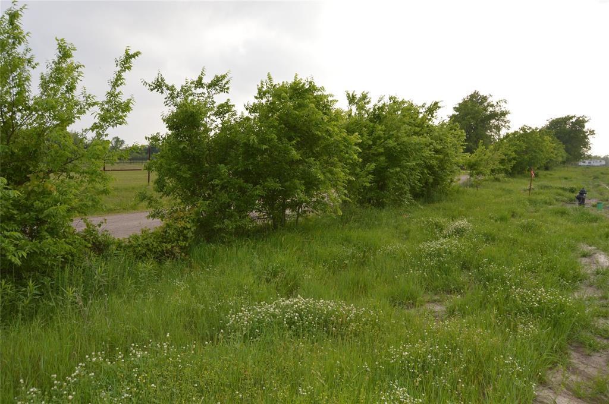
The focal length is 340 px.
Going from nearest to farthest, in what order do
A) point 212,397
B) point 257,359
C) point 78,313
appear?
point 212,397, point 257,359, point 78,313

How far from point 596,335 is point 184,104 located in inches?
305

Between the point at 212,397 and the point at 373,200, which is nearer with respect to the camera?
the point at 212,397

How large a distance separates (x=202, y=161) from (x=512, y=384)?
21.7 feet

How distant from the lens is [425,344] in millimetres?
3514

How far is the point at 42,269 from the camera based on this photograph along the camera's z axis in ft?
15.0

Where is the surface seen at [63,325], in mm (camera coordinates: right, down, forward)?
(-2610, 1345, 3654)

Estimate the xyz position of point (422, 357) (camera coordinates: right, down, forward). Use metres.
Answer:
(1.16, 1.53, 3.32)

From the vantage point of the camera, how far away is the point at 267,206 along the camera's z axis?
27.9 feet

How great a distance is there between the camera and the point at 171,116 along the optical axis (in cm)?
730

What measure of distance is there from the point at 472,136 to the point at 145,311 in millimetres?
52675

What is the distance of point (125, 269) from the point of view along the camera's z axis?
5.25 meters

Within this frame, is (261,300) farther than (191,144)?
No

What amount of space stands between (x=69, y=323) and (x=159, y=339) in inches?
42.7

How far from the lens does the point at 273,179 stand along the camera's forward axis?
7848mm

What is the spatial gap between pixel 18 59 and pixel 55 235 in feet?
7.69

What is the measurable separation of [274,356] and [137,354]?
1252 mm

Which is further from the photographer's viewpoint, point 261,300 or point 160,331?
point 261,300

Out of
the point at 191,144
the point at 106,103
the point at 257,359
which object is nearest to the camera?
the point at 257,359

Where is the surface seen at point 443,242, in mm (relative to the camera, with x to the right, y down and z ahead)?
(3096, 908, 7508)

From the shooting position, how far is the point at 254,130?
25.2 feet

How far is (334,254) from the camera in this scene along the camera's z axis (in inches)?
269

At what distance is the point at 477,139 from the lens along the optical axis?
48125 mm
